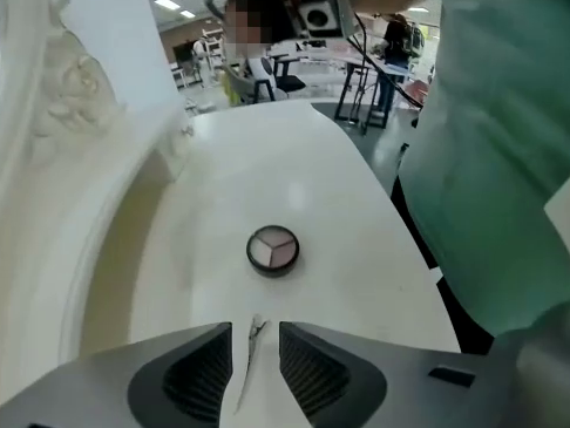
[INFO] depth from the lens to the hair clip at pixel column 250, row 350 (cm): 13
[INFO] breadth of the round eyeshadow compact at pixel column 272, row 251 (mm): 48
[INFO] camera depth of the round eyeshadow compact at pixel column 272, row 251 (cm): 16
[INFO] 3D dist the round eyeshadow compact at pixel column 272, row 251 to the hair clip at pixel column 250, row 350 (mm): 87
